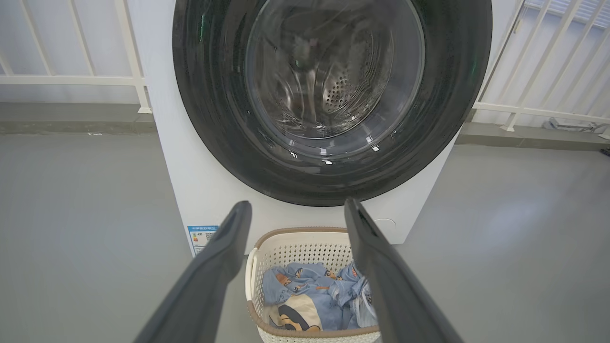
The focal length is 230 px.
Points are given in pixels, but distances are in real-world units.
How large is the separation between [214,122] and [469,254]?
78.5cm

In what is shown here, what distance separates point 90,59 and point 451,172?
5.723 ft

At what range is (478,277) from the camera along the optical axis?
625 millimetres

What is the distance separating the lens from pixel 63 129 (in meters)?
1.036

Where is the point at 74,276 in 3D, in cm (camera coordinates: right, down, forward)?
(-52.6, 24.6, 51.2)

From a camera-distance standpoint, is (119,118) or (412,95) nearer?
(412,95)

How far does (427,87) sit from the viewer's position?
39.5cm

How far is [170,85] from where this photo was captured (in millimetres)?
355

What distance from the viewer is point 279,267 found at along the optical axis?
0.555m

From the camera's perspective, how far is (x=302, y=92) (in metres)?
0.448

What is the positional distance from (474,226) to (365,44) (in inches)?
29.56

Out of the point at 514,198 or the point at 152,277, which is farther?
the point at 514,198

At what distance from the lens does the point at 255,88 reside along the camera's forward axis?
39.1cm

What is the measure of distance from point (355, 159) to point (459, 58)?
0.233 meters

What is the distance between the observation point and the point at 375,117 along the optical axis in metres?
0.471

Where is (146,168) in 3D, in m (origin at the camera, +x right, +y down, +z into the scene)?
(-0.602, 0.003, 0.886)

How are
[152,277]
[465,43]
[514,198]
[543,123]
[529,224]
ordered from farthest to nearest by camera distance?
[543,123] > [514,198] > [529,224] > [152,277] > [465,43]

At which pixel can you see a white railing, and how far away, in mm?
(71, 80), 1052 mm
